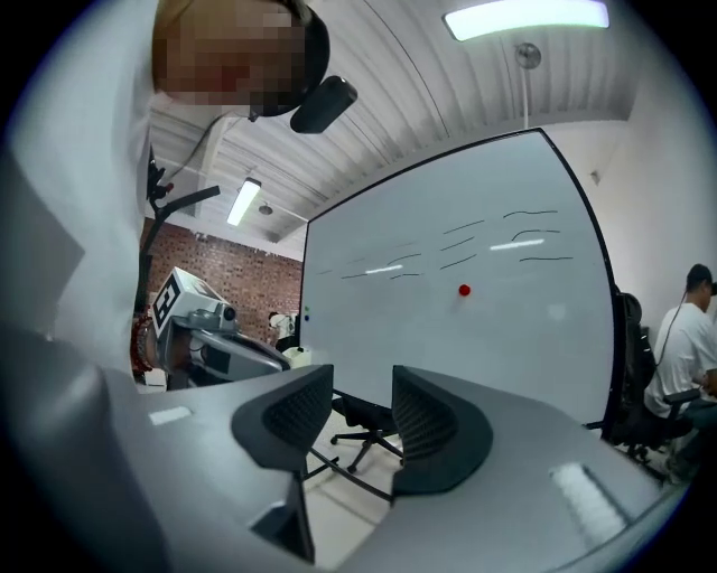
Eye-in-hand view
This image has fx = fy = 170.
**Question:** Which is nearer to the camera, would you say: the point at (285,287) or the magnet at (464,290)? Use a full sentence.
**Answer:** For the point at (285,287) versus the magnet at (464,290), closer to the camera is the magnet at (464,290).

**Question:** Distance of the whiteboard at (471,336) from the lens, in centimetres? Use a full sentence.
**Answer:** Measured from the camera, the whiteboard at (471,336) is 40 cm away.

**Question:** What's the as-the-crow-flies distance from the point at (285,287) to the whiteboard at (471,336), in centimetres? Use a full sentence.
**Answer:** As the crow flies, the point at (285,287) to the whiteboard at (471,336) is 390 cm.

**Question:** In this image, which is closer: the point at (300,207) or the point at (285,262)? Use a full sentence.
**Answer:** Of the point at (300,207) and the point at (285,262), the one in front from the camera's view is the point at (300,207).

